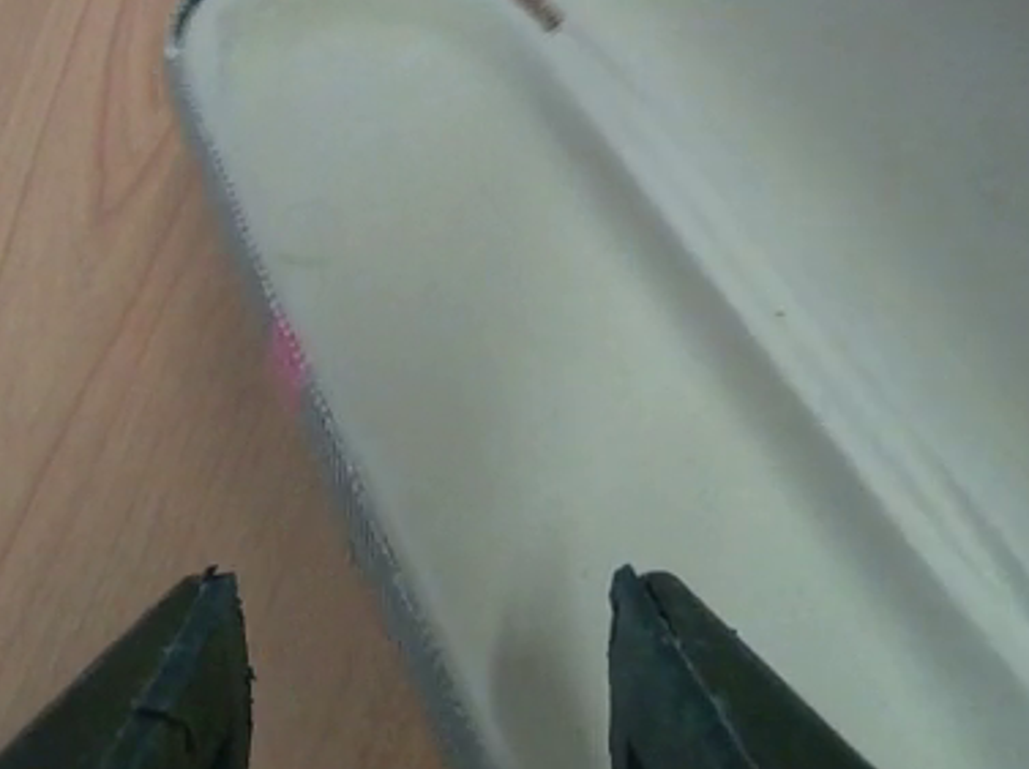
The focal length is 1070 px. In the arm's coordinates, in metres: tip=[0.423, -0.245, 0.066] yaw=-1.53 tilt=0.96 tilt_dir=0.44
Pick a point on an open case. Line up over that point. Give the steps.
Open case: at (858, 194)
Where the gripper would land: (564, 661)
Gap right in the image: about 0.039 m
Gap up in the image: about 0.052 m
Image right, in the arm's axes = (cos(yaw), sin(yaw)) = (cos(-1.53), sin(-1.53)) = (0.041, -0.999)
Image up, in the arm's axes = (-sin(yaw), cos(yaw)) = (0.999, 0.041)
Move = gap right * image right + gap up * image up = 0.039 * (0.041, -0.999) + 0.052 * (0.999, 0.041) = (0.054, -0.037) m
Target = tip + move = (0.423, -0.245) + (0.054, -0.037) = (0.477, -0.282) m
Length of the move = sqrt(0.054^2 + (-0.037)^2) = 0.065 m
Lined up before the move (within 0.02 m)? 0.065 >= 0.02, so no
